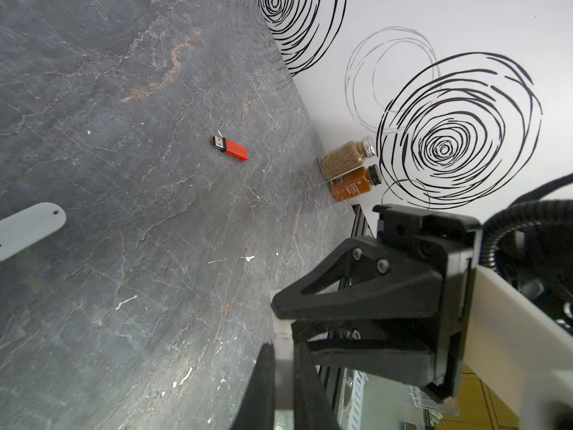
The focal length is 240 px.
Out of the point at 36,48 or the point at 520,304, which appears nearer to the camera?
the point at 520,304

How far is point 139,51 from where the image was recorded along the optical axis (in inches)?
9.41

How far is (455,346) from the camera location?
0.133 m

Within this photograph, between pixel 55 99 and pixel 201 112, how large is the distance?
0.137m

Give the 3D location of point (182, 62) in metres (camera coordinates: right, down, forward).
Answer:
(-0.123, -0.168, 0.283)

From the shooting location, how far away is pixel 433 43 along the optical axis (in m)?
0.495

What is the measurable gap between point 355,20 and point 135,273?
0.610 m

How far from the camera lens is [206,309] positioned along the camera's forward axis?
0.221 meters

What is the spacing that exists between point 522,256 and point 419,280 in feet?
0.338

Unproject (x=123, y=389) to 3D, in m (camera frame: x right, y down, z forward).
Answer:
(-0.108, 0.108, 0.156)

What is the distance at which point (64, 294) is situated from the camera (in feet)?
0.477

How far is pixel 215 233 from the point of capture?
9.93 inches

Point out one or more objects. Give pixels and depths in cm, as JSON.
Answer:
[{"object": "uncapped red drive", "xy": [230, 148], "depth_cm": 29.8}, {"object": "cover", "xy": [282, 326], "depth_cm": 11.3}]

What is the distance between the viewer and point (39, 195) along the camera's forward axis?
0.149 meters

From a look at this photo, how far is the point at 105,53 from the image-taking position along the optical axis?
20.9 centimetres

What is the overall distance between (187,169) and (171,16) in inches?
7.46

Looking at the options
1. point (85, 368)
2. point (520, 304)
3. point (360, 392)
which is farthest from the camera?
point (360, 392)

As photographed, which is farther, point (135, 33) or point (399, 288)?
point (135, 33)
